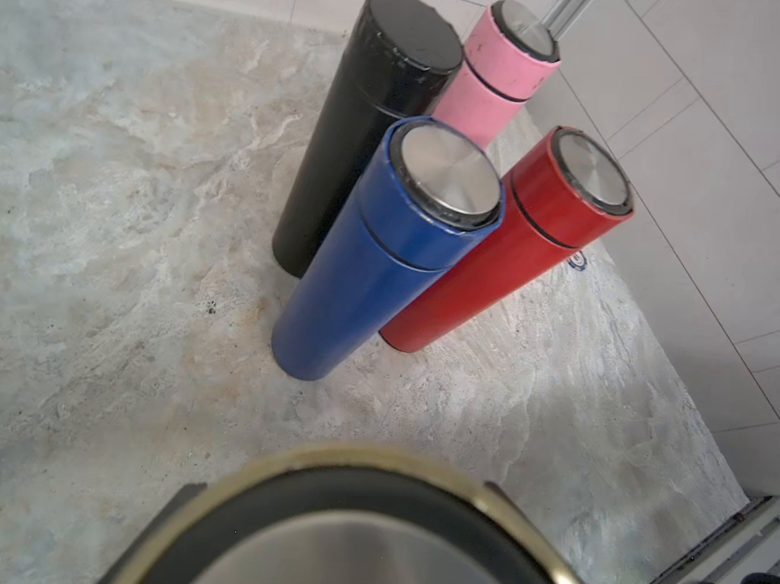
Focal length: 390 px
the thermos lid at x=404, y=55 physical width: 5.5 cm
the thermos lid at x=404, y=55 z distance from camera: 19.8 cm
